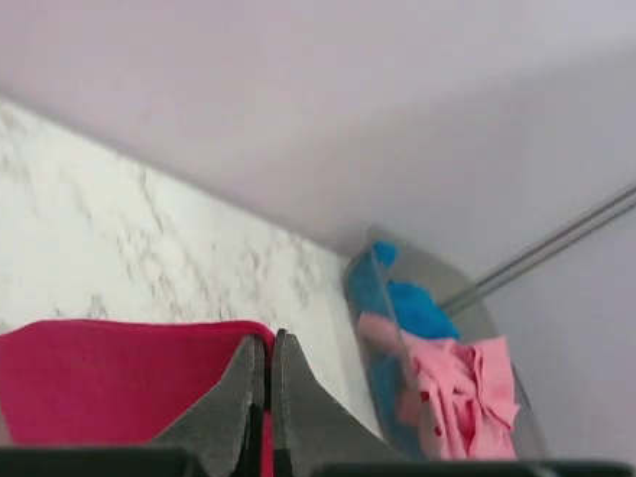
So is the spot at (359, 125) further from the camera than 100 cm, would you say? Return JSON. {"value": false}
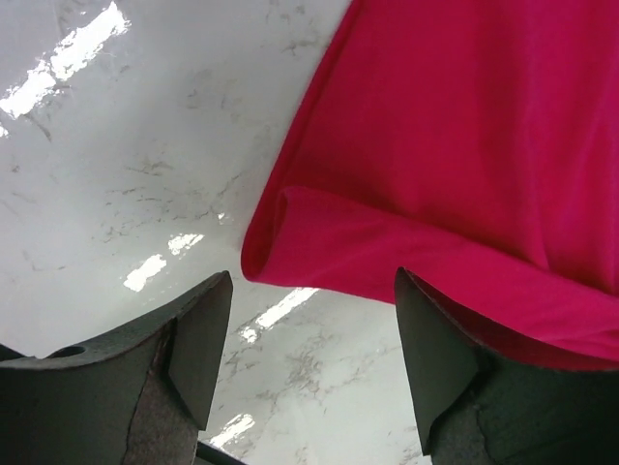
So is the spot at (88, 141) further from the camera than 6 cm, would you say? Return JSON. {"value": true}
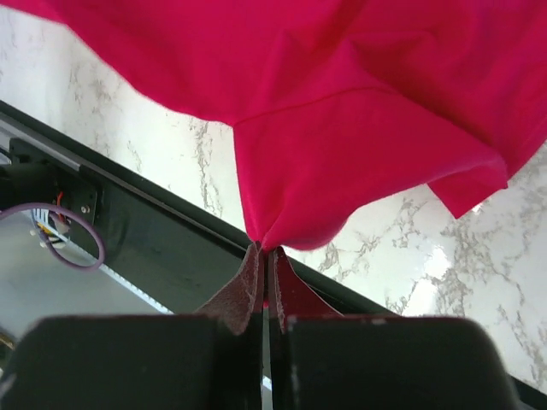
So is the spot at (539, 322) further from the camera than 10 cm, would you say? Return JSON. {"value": true}
